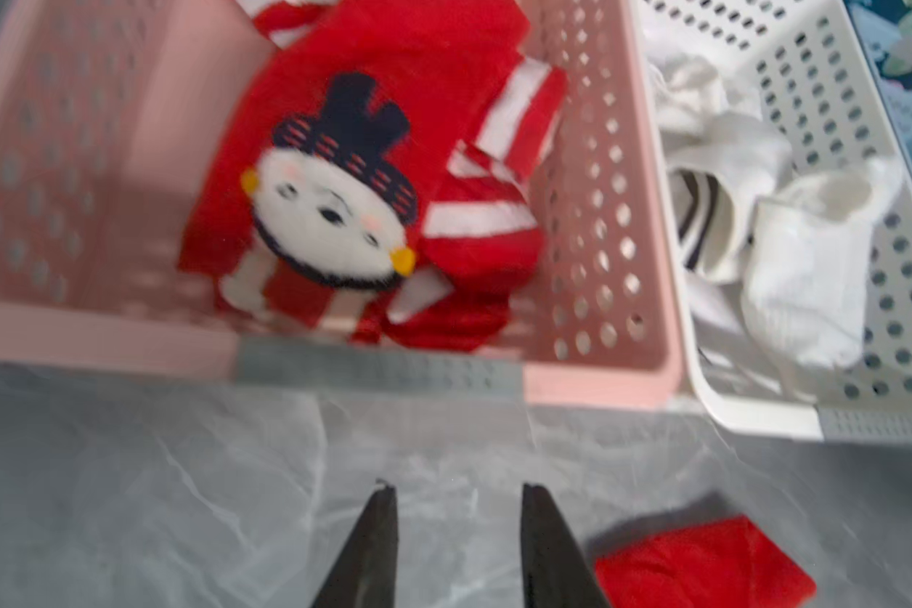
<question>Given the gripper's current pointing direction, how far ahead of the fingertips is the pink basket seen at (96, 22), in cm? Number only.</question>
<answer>11.1</answer>
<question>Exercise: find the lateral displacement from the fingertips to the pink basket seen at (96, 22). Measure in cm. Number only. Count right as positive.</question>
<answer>-12.3</answer>
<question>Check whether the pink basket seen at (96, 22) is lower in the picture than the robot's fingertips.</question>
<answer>no</answer>
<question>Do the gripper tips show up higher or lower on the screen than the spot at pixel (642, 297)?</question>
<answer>lower</answer>
